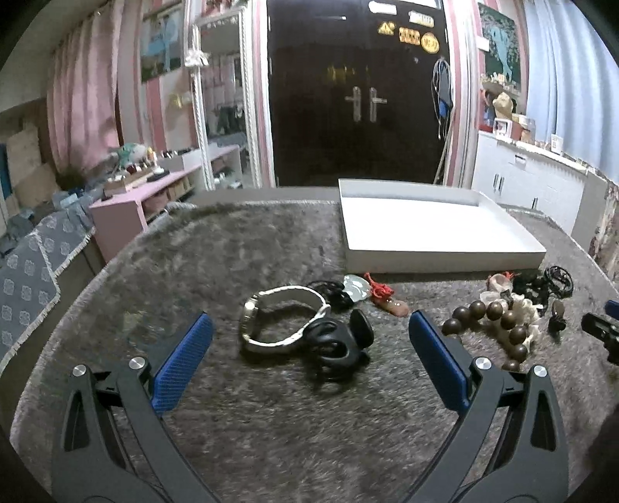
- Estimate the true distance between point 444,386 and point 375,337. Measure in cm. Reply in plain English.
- distance from point 444,386 to point 375,337 is roughly 12.8 centimeters
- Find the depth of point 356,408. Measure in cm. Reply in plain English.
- The estimated depth of point 356,408 from the camera is 13.8 centimeters.
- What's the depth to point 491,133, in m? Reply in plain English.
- Along the camera's viewing axis, point 491,133 is 1.114 meters out.
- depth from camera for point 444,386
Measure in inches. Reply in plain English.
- Point 444,386 lies at roughly 2.6 inches from the camera.
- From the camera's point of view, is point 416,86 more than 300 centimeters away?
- no
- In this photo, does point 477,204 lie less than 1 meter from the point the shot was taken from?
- yes
